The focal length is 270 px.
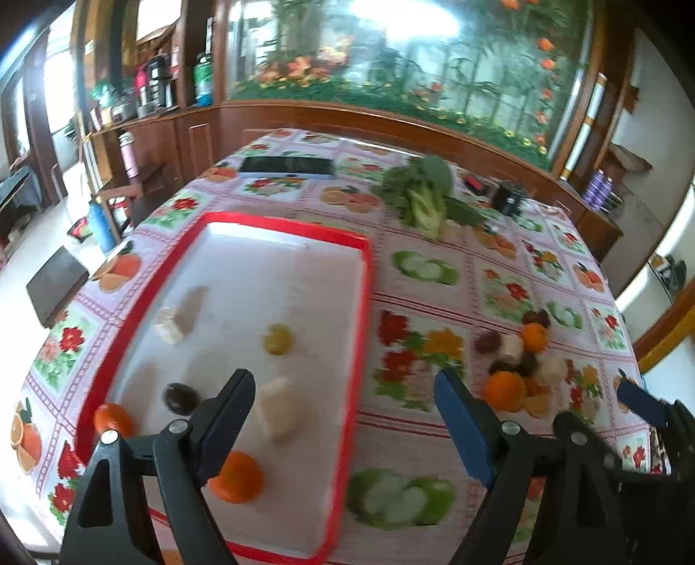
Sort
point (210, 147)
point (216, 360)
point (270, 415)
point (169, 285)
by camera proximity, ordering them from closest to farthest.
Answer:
point (270, 415) < point (216, 360) < point (169, 285) < point (210, 147)

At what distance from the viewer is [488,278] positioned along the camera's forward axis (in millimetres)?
310

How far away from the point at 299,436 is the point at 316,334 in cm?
8.8

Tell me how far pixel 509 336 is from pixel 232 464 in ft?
0.867

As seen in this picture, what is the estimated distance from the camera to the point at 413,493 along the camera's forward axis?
6.01 inches

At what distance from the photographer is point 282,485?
0.479 ft

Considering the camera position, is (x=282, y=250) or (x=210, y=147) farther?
(x=210, y=147)

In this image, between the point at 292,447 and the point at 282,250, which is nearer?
the point at 292,447

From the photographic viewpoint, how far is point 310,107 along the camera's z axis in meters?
0.979

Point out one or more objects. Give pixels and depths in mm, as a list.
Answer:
- red-rimmed tray (364, 278): 244 mm
- worktop (434, 278): 294 mm

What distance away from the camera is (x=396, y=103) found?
38.27 inches

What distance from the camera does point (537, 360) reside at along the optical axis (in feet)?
0.786

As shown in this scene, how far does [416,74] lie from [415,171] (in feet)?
3.147

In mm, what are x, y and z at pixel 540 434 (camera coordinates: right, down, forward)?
(195, 134, 184)

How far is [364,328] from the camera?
0.673 feet

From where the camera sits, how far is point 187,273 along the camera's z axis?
24.9 centimetres

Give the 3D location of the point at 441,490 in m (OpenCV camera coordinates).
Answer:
(0.075, 0.146, 0.155)

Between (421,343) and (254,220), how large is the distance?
0.725 ft
